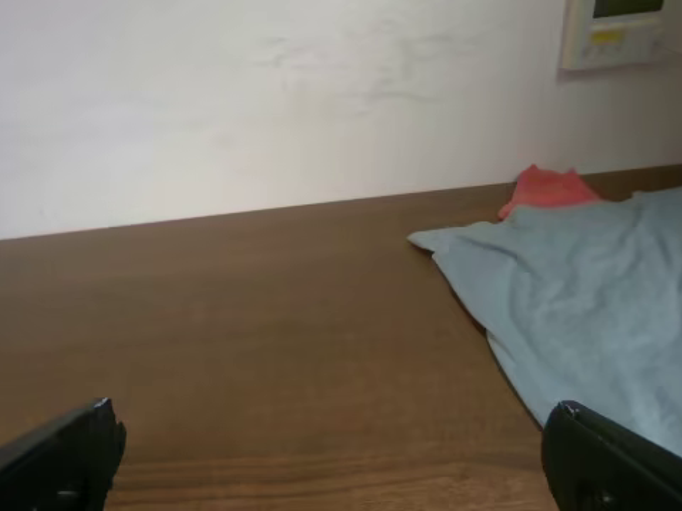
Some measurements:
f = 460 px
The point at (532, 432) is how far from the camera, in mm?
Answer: 286 millimetres
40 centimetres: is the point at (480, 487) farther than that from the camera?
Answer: Nope
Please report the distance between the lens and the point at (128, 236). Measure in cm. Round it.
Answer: 59 centimetres
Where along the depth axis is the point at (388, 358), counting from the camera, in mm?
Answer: 354 millimetres
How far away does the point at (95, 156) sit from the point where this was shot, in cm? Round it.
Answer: 57 centimetres
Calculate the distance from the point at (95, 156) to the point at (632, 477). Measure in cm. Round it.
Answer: 63 centimetres
